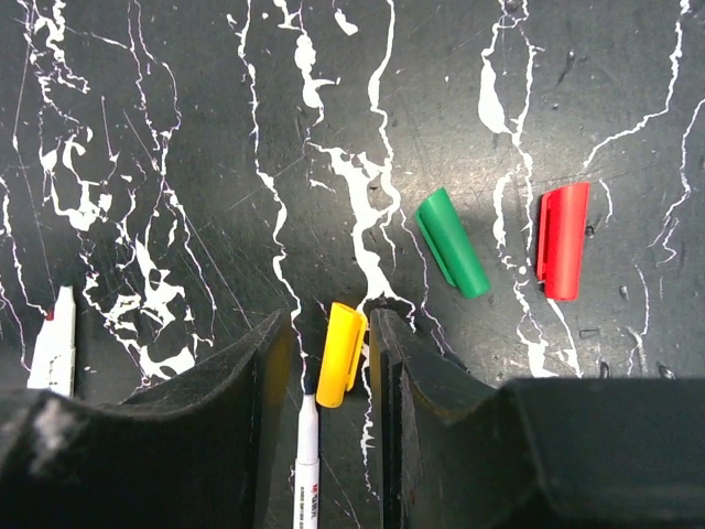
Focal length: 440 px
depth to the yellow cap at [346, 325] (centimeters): 17.0
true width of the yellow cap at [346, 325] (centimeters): 1.4
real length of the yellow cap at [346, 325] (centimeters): 4.1
